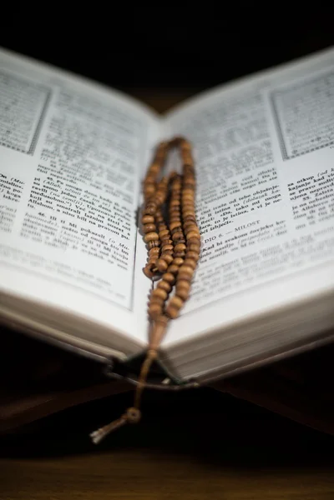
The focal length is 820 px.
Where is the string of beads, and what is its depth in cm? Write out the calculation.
Pixel: (166, 255)
Edge pixels: (134, 422), (184, 140)
Size in pixels = √((184 − 134)² + (422 − 140)²) = 286 px
True size ≈ 15.5 cm
Distance = focal length × true size / size in pixels = 820 × 15.5 / 286 = 44.4 cm
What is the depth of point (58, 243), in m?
0.41
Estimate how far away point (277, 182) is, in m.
0.45
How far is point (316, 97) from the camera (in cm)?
49.2
